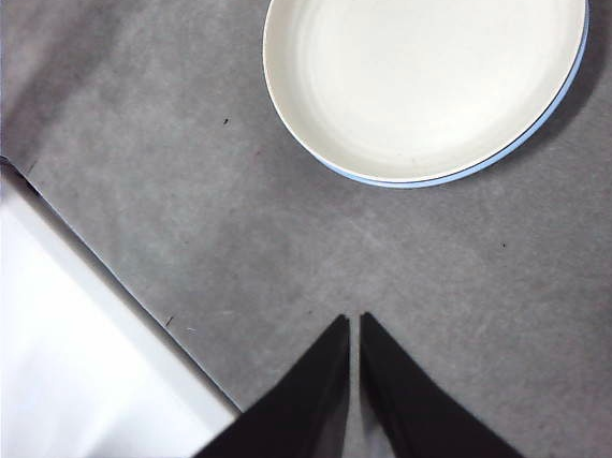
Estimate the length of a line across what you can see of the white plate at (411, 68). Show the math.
Real span ≈ 20.2 cm
Edge pixels: (265, 72), (573, 72)
Span in the image = 573 - 265 = 308 px
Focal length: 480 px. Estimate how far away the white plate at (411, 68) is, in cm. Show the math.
Depth = focal length × real span / span in the image = 480 × 20.2 / 308 = 31.5 cm
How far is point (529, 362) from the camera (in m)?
0.270
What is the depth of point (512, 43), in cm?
30.5
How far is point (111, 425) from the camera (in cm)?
35.3
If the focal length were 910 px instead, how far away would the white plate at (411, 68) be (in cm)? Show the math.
Depth = focal length × real span / span in the image = 910 × 20.2 / 308 = 59.7 cm
